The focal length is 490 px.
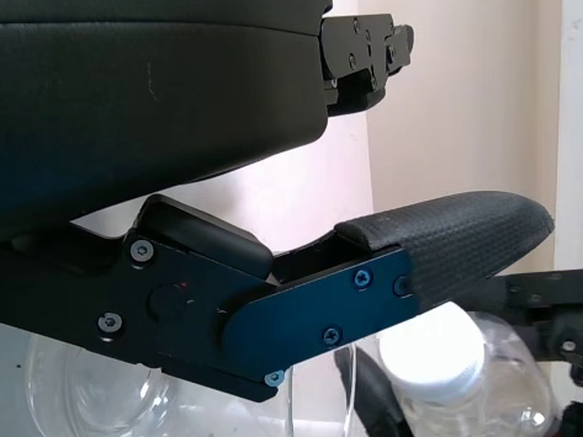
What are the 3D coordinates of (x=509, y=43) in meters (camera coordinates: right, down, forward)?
(0.271, -0.217, 0.609)

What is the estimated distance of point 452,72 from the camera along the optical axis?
0.64 m

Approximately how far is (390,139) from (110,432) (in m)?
0.60

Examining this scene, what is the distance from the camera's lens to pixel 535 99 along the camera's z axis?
61.3 cm

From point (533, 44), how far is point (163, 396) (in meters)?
0.62

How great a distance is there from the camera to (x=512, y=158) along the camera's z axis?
0.65 m

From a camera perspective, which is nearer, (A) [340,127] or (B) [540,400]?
(B) [540,400]

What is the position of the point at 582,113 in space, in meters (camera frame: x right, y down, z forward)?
(0.314, -0.113, 0.528)

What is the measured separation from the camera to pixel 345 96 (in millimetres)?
139

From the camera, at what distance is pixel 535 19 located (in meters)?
0.59

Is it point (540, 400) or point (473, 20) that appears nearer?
point (540, 400)

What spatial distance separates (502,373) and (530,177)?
0.53m

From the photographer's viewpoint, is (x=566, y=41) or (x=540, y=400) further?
(x=566, y=41)

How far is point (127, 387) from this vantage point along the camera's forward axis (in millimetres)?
162

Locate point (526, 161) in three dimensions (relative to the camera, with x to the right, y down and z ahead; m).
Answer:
(0.308, -0.074, 0.638)

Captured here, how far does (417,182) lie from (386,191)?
1.79 inches

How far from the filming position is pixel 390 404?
21.4cm

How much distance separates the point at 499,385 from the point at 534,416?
2.1 cm

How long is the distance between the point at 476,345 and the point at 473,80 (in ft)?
1.82

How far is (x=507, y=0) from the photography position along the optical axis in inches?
23.55

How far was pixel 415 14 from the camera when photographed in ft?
2.08
